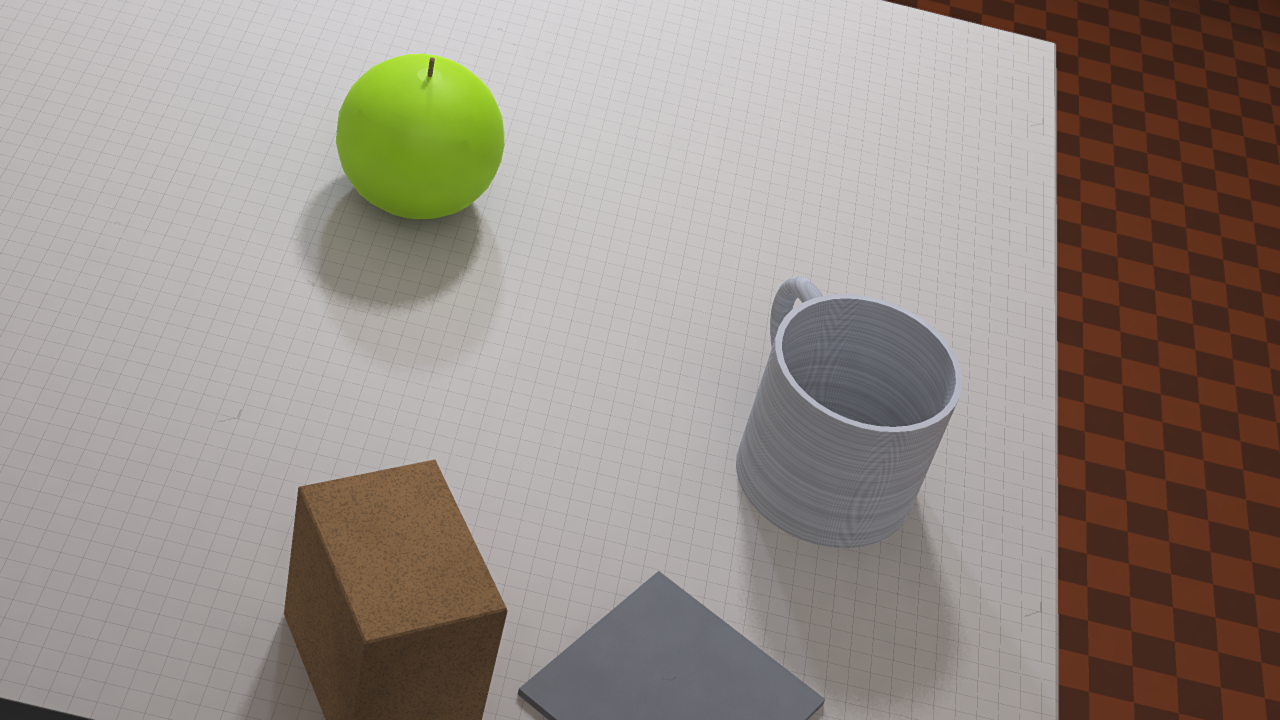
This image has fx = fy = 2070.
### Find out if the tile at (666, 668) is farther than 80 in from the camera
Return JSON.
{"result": false}

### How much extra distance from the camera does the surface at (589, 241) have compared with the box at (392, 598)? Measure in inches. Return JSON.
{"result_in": 11.3}

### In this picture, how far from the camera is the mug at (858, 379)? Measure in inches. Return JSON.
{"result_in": 38.6}

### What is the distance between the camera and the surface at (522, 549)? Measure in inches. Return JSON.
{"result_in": 35.7}

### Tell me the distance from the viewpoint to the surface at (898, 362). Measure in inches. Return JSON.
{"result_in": 37.9}

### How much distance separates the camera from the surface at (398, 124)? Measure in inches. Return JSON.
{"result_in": 39.0}

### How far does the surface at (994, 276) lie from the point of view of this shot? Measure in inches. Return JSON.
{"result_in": 43.3}

